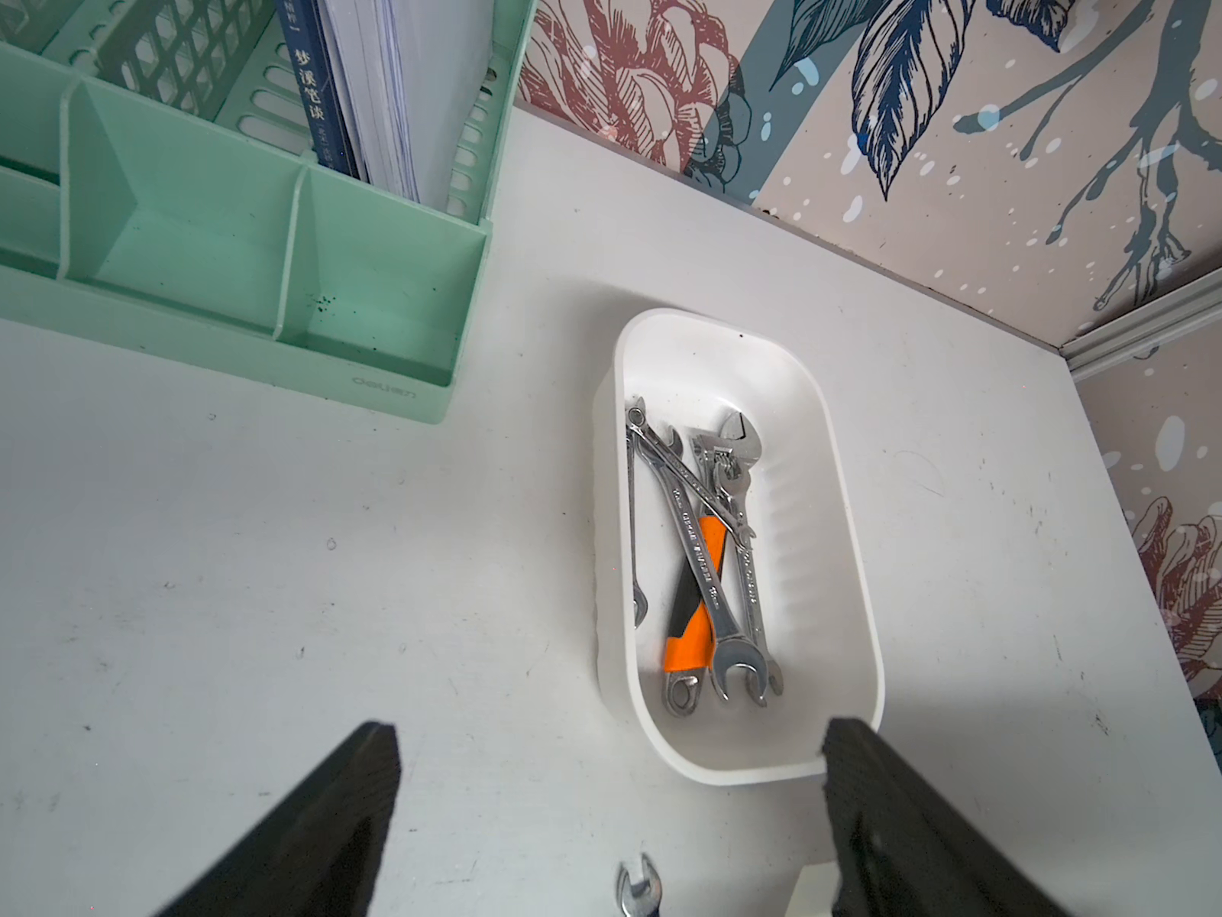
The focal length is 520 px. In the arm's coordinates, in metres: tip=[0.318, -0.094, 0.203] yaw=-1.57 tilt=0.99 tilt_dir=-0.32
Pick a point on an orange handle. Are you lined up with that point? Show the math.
Orange handle: at (686, 651)
Going straight down, the gripper lands at: (444, 723)
Gap right in the image ≈ 0.134 m
Gap up in the image ≈ 0.035 m
Image right, in the arm's axes = (cos(yaw), sin(yaw)) = (cos(-1.57), sin(-1.57)) = (0.001, -1.000)
Image up, in the arm's axes = (-sin(yaw), cos(yaw)) = (1.000, 0.001)
Move = gap right × image right + gap up × image up = 0.134 × (0.001, -1.000) + 0.035 × (1.000, 0.001) = (0.035, -0.134) m
Target = tip + move = (0.318, -0.094) + (0.035, -0.134) = (0.353, -0.228) m
Distance to move = √(0.035² + (-0.134)²) = 0.138 m
Lined up (within 0.02 m)? 0.138 ≥ 0.02, so no
